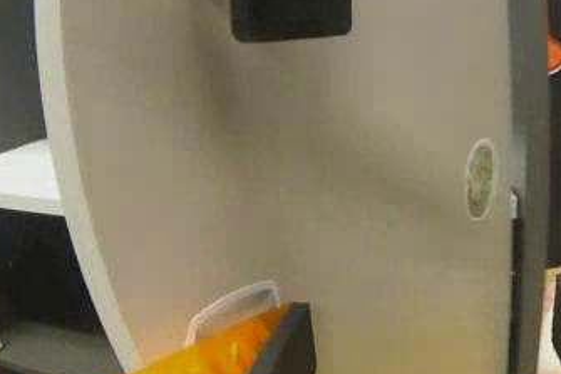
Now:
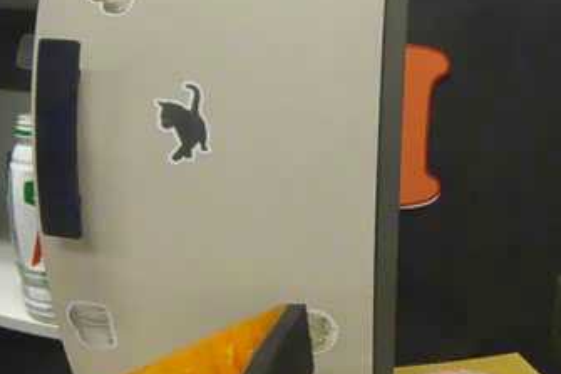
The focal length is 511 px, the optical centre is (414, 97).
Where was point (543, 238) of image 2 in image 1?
out of view
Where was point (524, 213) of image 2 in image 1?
out of view
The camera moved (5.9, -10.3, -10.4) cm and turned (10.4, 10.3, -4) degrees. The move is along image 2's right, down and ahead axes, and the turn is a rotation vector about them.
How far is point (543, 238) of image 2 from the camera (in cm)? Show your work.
Same point in image 1: out of view, so can't triangulate
Estimated depth ≈ 86.3 cm
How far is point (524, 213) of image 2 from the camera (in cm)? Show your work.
Same point in image 1: out of view, so can't triangulate
Estimated depth ≈ 85.6 cm
